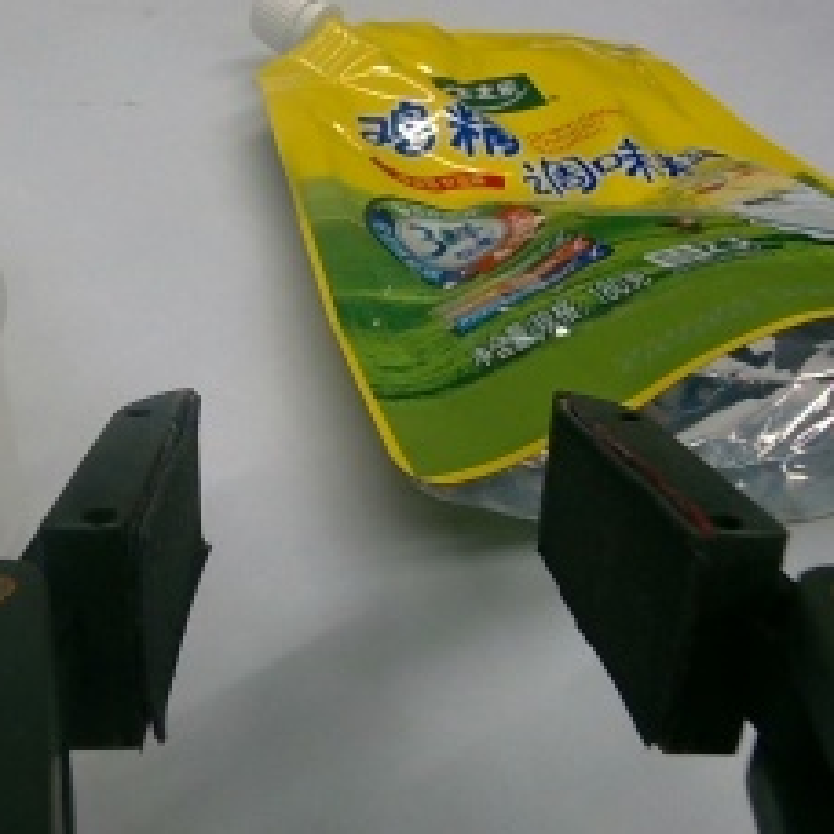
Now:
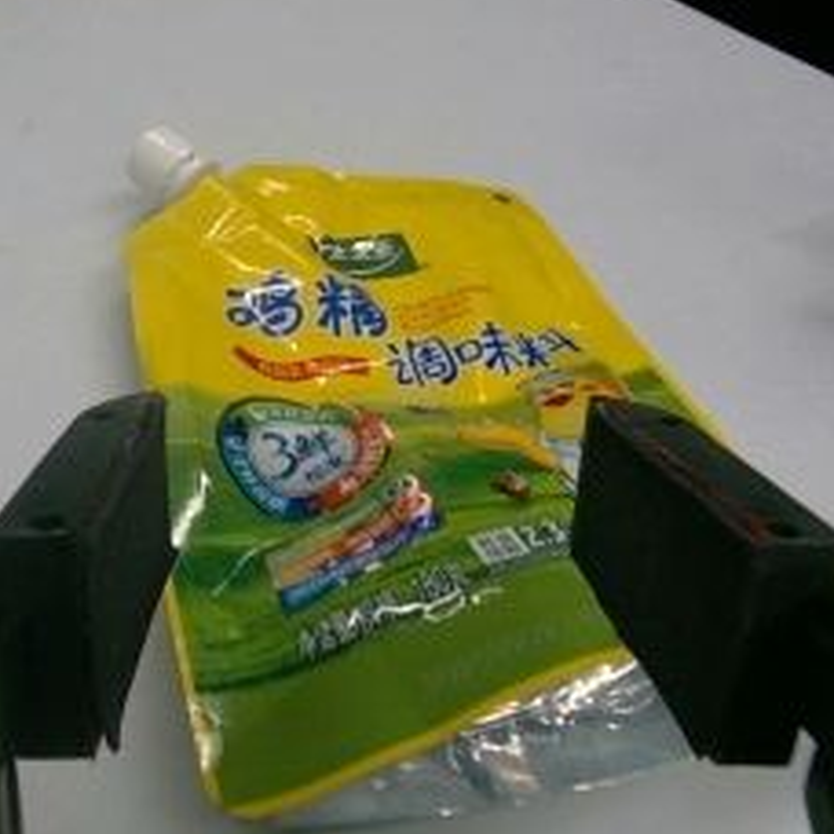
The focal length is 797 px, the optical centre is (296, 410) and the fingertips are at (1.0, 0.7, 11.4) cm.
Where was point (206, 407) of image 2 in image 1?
[352, 196]
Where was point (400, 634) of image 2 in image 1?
[582, 332]
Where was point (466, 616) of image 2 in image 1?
[652, 307]
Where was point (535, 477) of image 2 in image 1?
[703, 218]
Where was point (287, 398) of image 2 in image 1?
[428, 203]
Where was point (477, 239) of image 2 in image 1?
[603, 76]
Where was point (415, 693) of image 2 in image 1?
[605, 374]
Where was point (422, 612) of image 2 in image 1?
[604, 312]
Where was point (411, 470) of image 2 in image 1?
[568, 228]
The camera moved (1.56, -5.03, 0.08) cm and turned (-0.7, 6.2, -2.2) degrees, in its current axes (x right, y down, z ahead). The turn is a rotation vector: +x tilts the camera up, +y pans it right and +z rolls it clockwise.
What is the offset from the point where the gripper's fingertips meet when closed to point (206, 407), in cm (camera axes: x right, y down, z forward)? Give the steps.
Same point in image 1: (352, 196)
Lens distortion: small
Without the rotation = (352, 196) rotated by (0.7, -6.2, 2.2) degrees = (274, 187)
Shift in y = 187 - 407 = -220 px
Pixels from centre = 187 - 410 = -223 px
Depth = (focal length * move down - pixels from centre * move ahead) / shift = (797 * (-5.03) - (-223) * 0.08) / (-220) = (-4008.91 - (-17.84)) / (-220) = -3991.07 / (-220) = 18.1 cm
Right of the camera = (x - centre x) * depth / focal length = (206 - 296) * 18.1 / 797 = -2.0 cm
Down from the camera = (y - centre y) * depth / focal length = (407 - 410) * 18.1 / 797 = -0.1 cm
Offset = (right, down, depth) - fingertips = (-2.0, -0.1, 18.1) - (1.0, 0.7, 11.4) = (-3.0, -0.8, 6.7) cm
Between the fingers? no
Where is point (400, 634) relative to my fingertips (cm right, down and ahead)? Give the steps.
Same point in image 1: (582, 332)
Lens distortion: small
Without the rotation = (582, 332) rotated by (0.7, -6.2, 2.2) degrees = (491, 334)
Shift in y = 334 - 634 = -300 px
Pixels from centre = 334 - 410 = -76 px
Depth = (focal length * move down - pixels from centre * move ahead) / shift = (797 * (-5.03) - (-76) * 0.08) / (-300) = (-4008.91 - (-6.08)) / (-300) = -4002.83 / (-300) = 13.3 cm
Right of the camera = (x - centre x) * depth / focal length = (400 - 296) * 13.3 / 797 = 1.7 cm
Down from the camera = (y - centre y) * depth / focal length = (634 - 410) * 13.3 / 797 = 3.7 cm
Offset = (right, down, depth) - fingertips = (1.7, 3.7, 13.3) - (1.0, 0.7, 11.4) = (0.7, 3.0, 1.9) cm
Between the fingers? no
